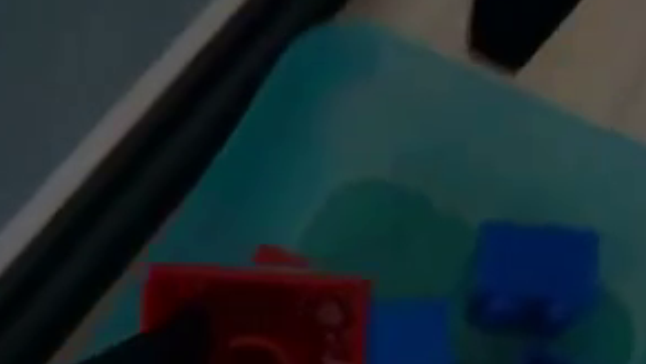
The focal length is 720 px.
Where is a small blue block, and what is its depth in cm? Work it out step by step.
Pixel: (538, 260)
Edges: (475, 275), (597, 283)
Apparent size = sqrt((597 - 475)^2 + (283 - 275)^2) = 122 px
Actual size ≈ 3.2 cm
Distance = focal length * actual size / apparent size = 720 * 3.2 / 122 = 18.9 cm
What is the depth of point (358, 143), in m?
0.210
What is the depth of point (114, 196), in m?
0.216
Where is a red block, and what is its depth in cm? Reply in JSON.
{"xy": [287, 316], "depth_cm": 9.9}
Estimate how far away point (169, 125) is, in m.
0.224
